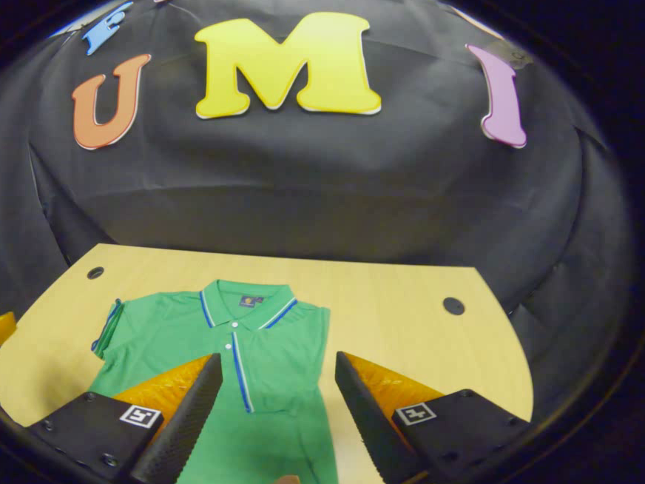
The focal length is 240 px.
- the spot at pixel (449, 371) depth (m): 0.288
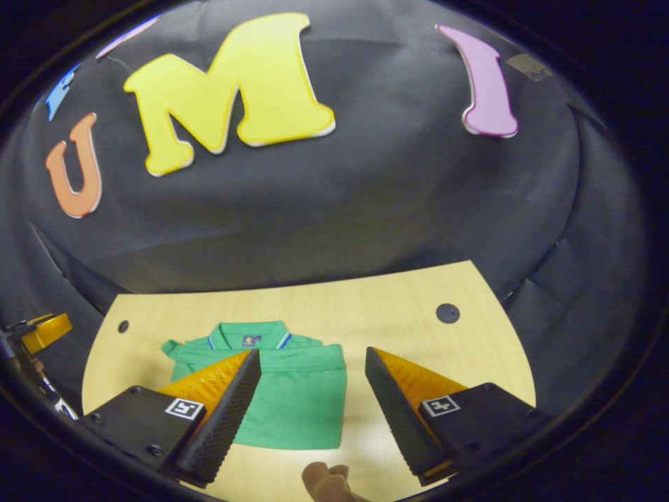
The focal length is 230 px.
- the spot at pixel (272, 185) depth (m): 0.340
